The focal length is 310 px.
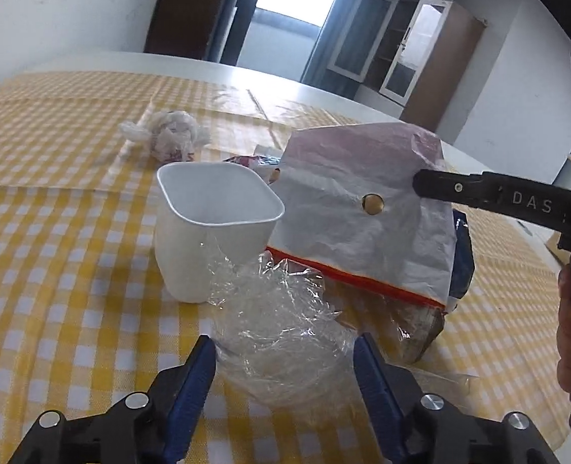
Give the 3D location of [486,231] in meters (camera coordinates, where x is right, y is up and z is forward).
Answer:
(0.355, 0.010, 0.472)

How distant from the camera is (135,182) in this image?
0.792 feet

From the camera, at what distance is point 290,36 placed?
3.04 meters

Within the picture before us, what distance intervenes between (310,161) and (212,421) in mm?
169

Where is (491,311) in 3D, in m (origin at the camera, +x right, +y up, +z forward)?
(0.220, -0.078, 0.270)

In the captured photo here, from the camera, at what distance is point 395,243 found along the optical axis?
0.622 ft

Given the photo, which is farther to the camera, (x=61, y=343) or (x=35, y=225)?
(x=35, y=225)

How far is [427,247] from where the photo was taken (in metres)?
0.19

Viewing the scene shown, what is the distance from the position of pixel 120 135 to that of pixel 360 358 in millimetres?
331

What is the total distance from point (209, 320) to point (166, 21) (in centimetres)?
234.0

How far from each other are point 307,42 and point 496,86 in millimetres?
2104

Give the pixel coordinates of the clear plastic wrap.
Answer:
(279, 331)

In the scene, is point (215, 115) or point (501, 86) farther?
point (501, 86)

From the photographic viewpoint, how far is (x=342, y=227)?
7.71 inches

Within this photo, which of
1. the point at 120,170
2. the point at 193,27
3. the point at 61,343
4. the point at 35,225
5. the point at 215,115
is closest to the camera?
the point at 61,343

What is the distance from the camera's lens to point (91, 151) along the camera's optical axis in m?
0.26

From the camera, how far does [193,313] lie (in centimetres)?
16.2

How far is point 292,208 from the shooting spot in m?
0.20
